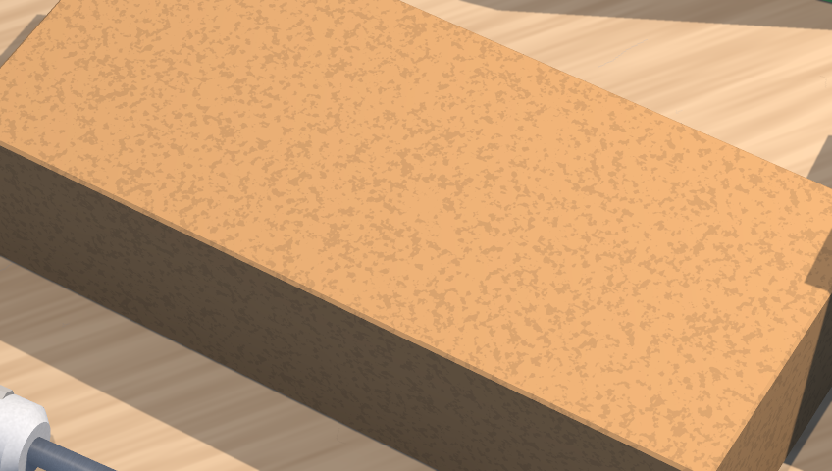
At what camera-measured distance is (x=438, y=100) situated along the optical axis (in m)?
0.775

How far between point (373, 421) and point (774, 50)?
0.161 meters

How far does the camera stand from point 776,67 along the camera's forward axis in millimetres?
844

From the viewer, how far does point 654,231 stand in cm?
74.9

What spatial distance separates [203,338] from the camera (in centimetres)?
78.4

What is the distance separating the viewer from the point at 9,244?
0.804m

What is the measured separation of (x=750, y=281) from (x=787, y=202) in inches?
0.98

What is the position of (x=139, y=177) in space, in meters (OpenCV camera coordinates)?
(-0.065, -0.014, 0.762)

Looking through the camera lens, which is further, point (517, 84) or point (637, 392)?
point (517, 84)

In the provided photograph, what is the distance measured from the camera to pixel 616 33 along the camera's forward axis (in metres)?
0.852

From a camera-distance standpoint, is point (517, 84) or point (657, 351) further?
point (517, 84)

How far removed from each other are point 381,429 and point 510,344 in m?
0.053

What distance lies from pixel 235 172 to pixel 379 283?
0.048m

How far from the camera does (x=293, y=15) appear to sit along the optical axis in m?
0.792

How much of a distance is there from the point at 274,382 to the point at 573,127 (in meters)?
0.095

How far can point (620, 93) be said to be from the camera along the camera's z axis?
2.754 ft

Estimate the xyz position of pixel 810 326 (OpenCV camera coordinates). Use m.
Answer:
(0.090, 0.021, 0.733)

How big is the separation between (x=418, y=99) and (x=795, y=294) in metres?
0.105

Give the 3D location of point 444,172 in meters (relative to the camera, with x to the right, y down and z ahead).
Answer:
(0.007, -0.015, 0.761)

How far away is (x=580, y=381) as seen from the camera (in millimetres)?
723
